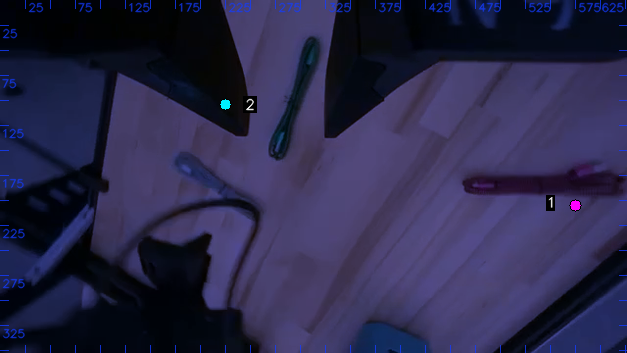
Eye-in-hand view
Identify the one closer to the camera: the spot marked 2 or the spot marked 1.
The spot marked 2.
